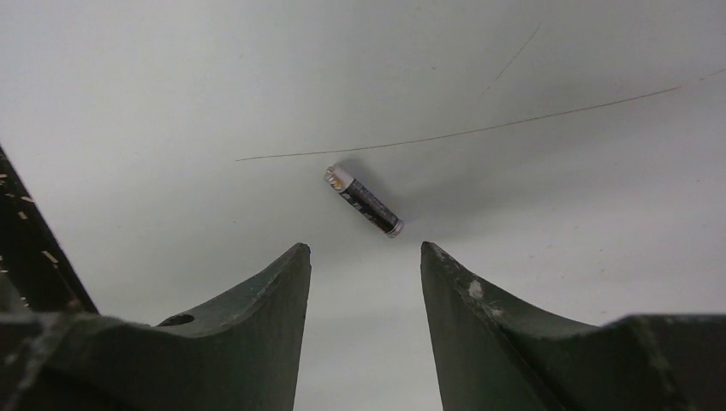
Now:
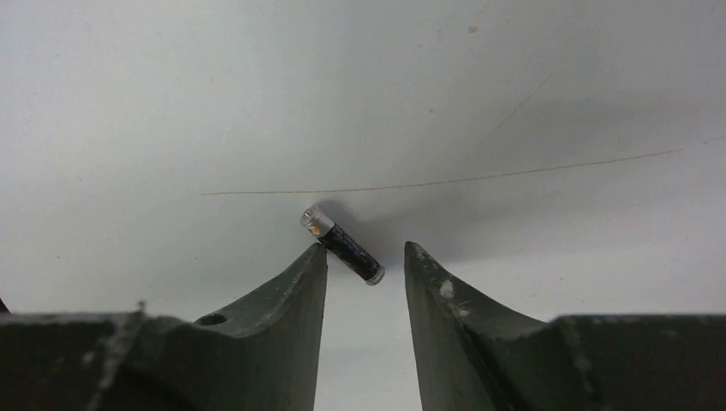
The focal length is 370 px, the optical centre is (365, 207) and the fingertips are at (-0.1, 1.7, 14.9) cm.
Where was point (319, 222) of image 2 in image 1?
[340, 178]
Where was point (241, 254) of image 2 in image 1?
[272, 215]
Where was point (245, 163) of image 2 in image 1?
[272, 128]
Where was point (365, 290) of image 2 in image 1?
[385, 244]
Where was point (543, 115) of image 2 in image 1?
[538, 63]
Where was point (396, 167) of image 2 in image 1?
[408, 122]
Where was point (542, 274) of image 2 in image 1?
[556, 225]
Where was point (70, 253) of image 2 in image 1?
[129, 222]
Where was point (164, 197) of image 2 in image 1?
[205, 165]
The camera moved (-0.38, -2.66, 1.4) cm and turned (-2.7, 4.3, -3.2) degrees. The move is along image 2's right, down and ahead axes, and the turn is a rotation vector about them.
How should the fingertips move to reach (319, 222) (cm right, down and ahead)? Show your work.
In image 1: (340, 178)
Lens distortion: small
Corrected for the turn = (340, 178) rotated by (2.7, -4.3, 3.2) degrees = (314, 158)
Shift in y = 158 - 222 = -64 px
Pixels from centre = 158 - 207 = -49 px
Depth = (focal length * move down - pixels from centre * move ahead) / shift = (370 * (-2.66) - (-49) * 1.4) / (-64) = (-984.2 - (-68.6)) / (-64) = -915.6 / (-64) = 14.3 cm
Right of the camera = (x - centre x) * depth / focal length = (319 - 365) * 14.3 / 370 = -1.8 cm
Down from the camera = (y - centre y) * depth / focal length = (222 - 207) * 14.3 / 370 = 0.6 cm
From the fingertips = (right, down, depth) - fingertips = (-1.8, 0.6, 14.3) - (-0.1, 1.7, 14.9) = (-1.7, -1.1, -0.6) cm
Would closing now pinch that exact spot? maybe
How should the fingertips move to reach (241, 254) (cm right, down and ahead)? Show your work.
In image 1: (272, 215)
Lens distortion: small
Corrected for the turn = (272, 215) rotated by (2.7, -4.3, 3.2) degrees = (242, 191)
Shift in y = 191 - 254 = -63 px
Pixels from centre = 191 - 207 = -16 px
Depth = (focal length * move down - pixels from centre * move ahead) / shift = (370 * (-2.66) - (-16) * 1.4) / (-63) = (-984.2 - (-22.4)) / (-63) = -961.8 / (-63) = 15.3 cm
Right of the camera = (x - centre x) * depth / focal length = (241 - 365) * 15.3 / 370 = -5.1 cm
Down from the camera = (y - centre y) * depth / focal length = (254 - 207) * 15.3 / 370 = 1.9 cm
From the fingertips = (right, down, depth) - fingertips = (-5.1, 1.9, 15.3) - (-0.1, 1.7, 14.9) = (-5.0, 0.2, 0.4) cm
Would closing now pinch that exact spot? no
